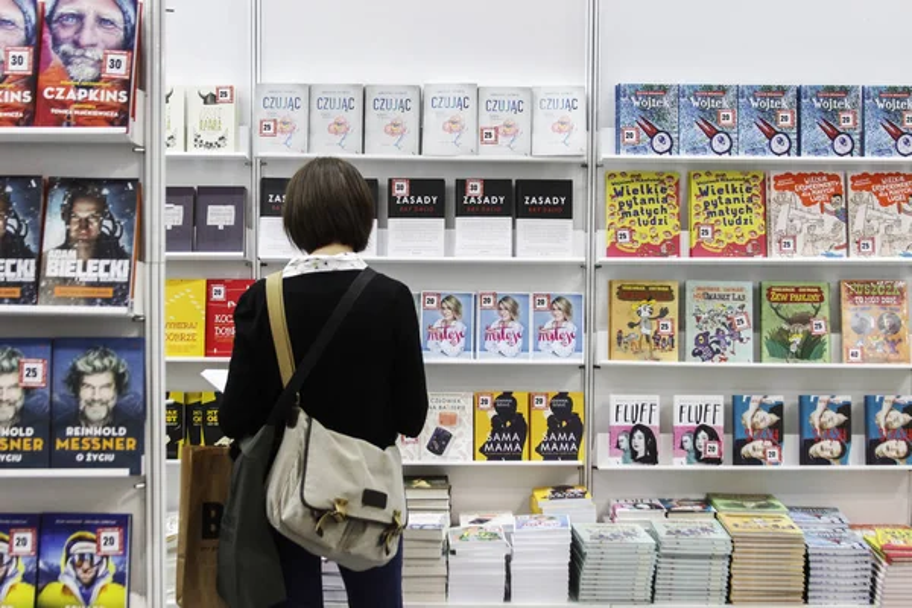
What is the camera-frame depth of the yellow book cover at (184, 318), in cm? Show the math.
Opposite edges: (185, 279), (184, 358)
Actual size parallel to the image plane ≈ 35.7 cm
Size in pixels = √((185 - 184)² + (358 - 279)²) = 79 px
Focal length ≈ 790 px
Distance = focal length · actual size / size in pixels = 790 · 35.7 / 79 = 357.0 cm
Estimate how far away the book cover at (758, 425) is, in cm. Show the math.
Opposite edges: (758, 395), (758, 465)
Actual size parallel to the image plane ≈ 31.9 cm
Size in pixels = 465 - 395 = 70 px
Distance = focal length · actual size / size in pixels = 790 · 31.9 / 70 = 360.0 cm
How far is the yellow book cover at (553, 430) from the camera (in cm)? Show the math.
Opposite edges: (556, 391), (556, 461)
Actual size parallel to the image plane ≈ 31.7 cm
Size in pixels = 461 - 391 = 70 px
Distance = focal length · actual size / size in pixels = 790 · 31.7 / 70 = 357.8 cm
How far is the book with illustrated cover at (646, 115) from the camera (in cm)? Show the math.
Opposite edges: (646, 83), (646, 155)
Actual size parallel to the image plane ≈ 31.8 cm
Size in pixels = 155 - 83 = 72 px
Distance = focal length · actual size / size in pixels = 790 · 31.8 / 72 = 348.9 cm
